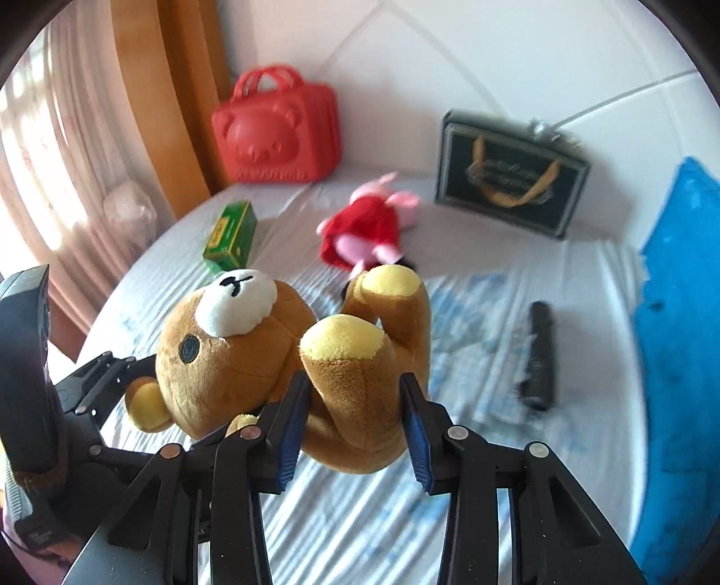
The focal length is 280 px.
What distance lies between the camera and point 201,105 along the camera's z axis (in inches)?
19.46

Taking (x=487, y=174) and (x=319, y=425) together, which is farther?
(x=487, y=174)

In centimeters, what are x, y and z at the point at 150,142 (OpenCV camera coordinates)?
(-64.9, -52.4, 58.6)

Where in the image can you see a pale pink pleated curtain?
[59, 157]

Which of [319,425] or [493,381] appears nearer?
[319,425]

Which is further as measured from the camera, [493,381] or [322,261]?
[322,261]

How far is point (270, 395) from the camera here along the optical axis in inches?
4.73

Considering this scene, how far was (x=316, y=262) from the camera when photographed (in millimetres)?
413

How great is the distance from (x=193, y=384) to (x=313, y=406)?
0.055 meters

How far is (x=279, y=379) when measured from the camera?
0.123 metres

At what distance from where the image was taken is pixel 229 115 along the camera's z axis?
1.449 feet

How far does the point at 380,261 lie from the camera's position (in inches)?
14.07

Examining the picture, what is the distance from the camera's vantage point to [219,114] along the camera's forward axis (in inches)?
17.50

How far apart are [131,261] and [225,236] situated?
1.100m

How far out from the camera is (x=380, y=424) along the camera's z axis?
104mm

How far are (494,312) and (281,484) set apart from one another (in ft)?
1.114

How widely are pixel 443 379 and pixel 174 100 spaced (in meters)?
0.852

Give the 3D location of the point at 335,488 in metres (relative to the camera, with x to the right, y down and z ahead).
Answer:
(-0.018, 0.171, 0.223)
